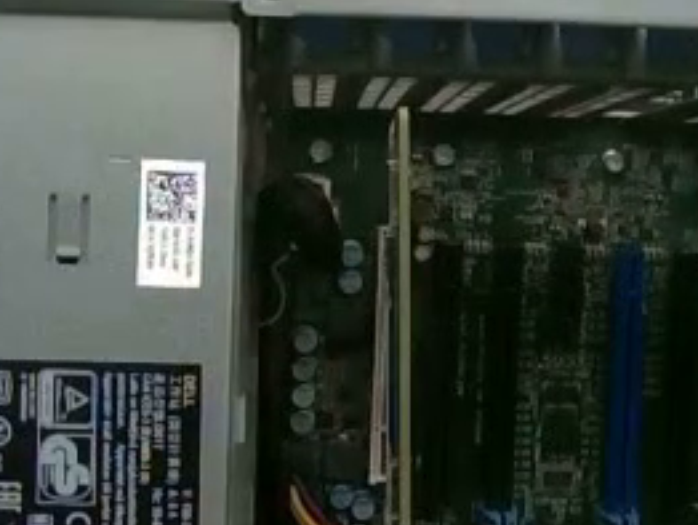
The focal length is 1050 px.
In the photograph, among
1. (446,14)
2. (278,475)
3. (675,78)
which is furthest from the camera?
(278,475)

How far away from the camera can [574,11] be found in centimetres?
20.8

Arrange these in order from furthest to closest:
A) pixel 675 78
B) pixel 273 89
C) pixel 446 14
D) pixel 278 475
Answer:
pixel 278 475, pixel 273 89, pixel 675 78, pixel 446 14

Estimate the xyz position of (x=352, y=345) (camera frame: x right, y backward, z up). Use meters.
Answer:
(0.001, -0.361, -0.028)

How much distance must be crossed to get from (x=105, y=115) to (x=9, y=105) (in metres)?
0.019

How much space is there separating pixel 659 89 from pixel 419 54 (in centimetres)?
6.6

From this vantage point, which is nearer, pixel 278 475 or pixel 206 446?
pixel 206 446

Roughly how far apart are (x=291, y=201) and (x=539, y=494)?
0.483 ft

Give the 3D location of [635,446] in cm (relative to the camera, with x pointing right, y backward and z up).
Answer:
(9.7, -35.8, -6.2)

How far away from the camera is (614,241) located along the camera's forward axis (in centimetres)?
36.3

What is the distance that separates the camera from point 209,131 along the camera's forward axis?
21.1 cm

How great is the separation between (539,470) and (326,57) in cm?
18.3

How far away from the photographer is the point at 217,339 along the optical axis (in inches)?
8.42

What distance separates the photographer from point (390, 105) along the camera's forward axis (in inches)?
13.15

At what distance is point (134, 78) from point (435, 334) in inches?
6.96

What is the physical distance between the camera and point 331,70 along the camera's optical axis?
0.830 ft

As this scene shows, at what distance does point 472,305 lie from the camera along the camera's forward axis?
1.186 ft

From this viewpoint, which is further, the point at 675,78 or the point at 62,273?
the point at 675,78

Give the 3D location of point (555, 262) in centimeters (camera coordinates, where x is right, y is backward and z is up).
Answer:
(7.1, -36.0, 0.0)

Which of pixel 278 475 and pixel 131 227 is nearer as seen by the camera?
pixel 131 227

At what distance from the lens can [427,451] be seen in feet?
1.185

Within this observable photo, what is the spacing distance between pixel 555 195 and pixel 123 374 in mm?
194

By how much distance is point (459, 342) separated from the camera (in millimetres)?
361
